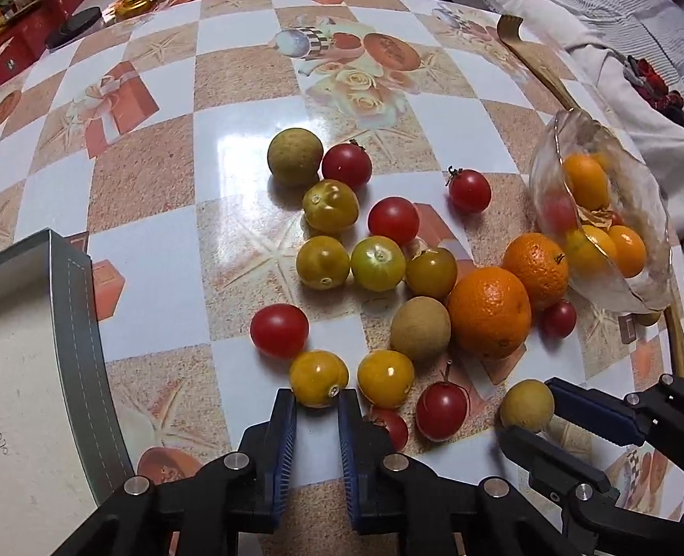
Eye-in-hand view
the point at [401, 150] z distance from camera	17 cm
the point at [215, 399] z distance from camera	12 cm
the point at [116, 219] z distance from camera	14 cm
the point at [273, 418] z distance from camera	10 cm
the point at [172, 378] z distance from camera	12 cm
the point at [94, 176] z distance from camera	14 cm
